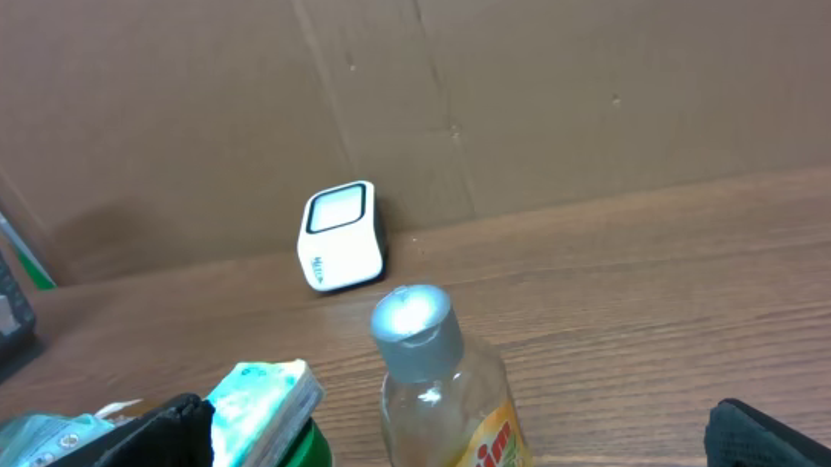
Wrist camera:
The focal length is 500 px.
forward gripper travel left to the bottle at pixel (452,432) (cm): 6.7
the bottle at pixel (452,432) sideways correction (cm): left 0.7
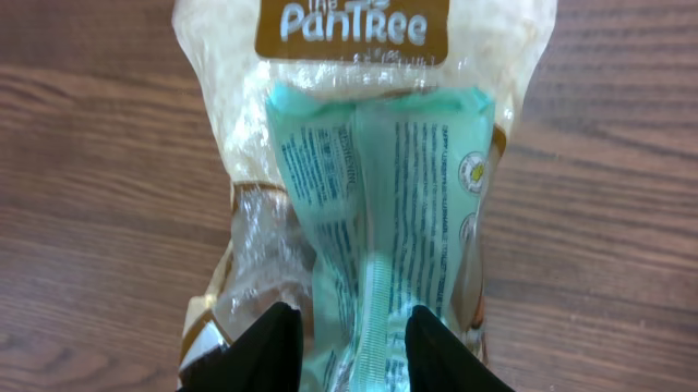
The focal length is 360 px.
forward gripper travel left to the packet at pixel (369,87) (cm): 7.0
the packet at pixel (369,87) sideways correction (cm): right 0.8
